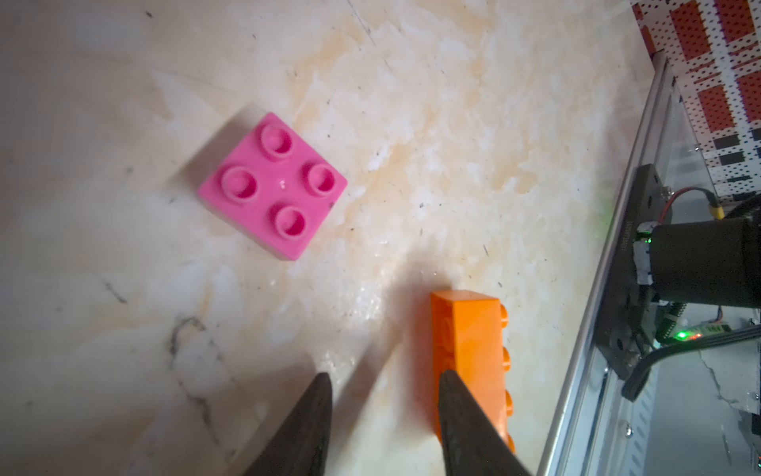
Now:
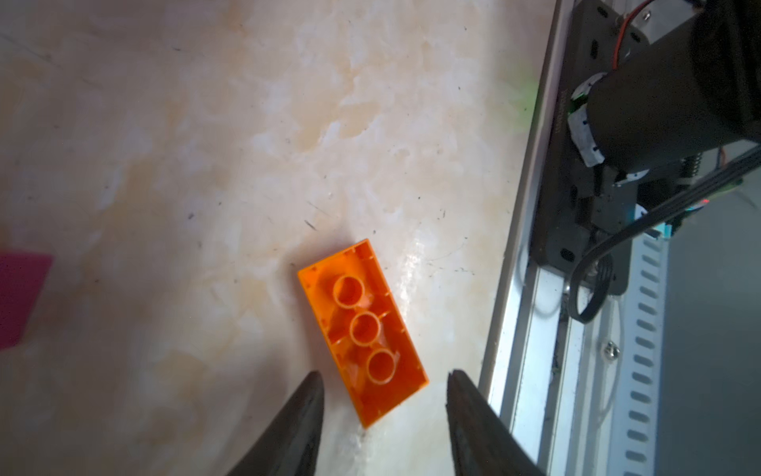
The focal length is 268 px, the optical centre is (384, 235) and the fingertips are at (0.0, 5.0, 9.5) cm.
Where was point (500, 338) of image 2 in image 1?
[569, 393]
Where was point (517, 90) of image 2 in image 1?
[604, 207]
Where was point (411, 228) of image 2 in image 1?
[537, 281]
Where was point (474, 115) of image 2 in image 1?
[581, 213]
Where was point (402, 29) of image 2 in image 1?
[558, 130]
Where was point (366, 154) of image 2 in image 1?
[524, 211]
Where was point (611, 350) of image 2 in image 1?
[628, 429]
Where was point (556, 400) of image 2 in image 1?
[588, 459]
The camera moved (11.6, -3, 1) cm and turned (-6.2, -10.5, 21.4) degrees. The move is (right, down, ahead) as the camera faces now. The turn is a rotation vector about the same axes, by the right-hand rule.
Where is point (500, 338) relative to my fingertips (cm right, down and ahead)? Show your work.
Same point in image 1: (569, 393)
Lens distortion: small
Corrected for the turn = (569, 393) rotated by (6.2, 10.5, -21.4) degrees = (690, 285)
Disparity in x = 690 - 500 = 190 px
Pixels from centre = 690 - 384 = 306 px
Depth = (focal length * move right - pixels from centre * move ahead) / disparity = (268 * 11.6 - 306 * 1) / 190 = (3108.8 - 306) / 190 = 2802.8 / 190 = 14.8 cm
Right of the camera: about 6.4 cm
Down from the camera: about 5.3 cm
Offset = (right, down, depth) - fingertips = (6.4, 5.3, 14.8) - (0.0, 5.0, 9.5) = (6.4, 0.3, 5.3) cm
Is that point where the fingertips would close? no
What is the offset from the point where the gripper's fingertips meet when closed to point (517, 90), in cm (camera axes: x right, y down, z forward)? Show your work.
Same point in image 1: (604, 207)
Lens distortion: small
Corrected for the turn = (604, 207) rotated by (6.2, 10.5, -21.4) degrees = (672, 61)
Disparity in x = 672 - 517 = 155 px
Pixels from centre = 672 - 384 = 288 px
Depth = (focal length * move right - pixels from centre * move ahead) / disparity = (268 * 11.6 - 288 * 1) / 155 = (3108.8 - 288) / 155 = 2820.8 / 155 = 18.2 cm
Right of the camera: about 9.1 cm
Down from the camera: about -9.2 cm
Offset = (right, down, depth) - fingertips = (9.1, -9.2, 18.2) - (0.0, 5.0, 9.5) = (9.1, -14.2, 8.7) cm
Is that point where the fingertips would close? no
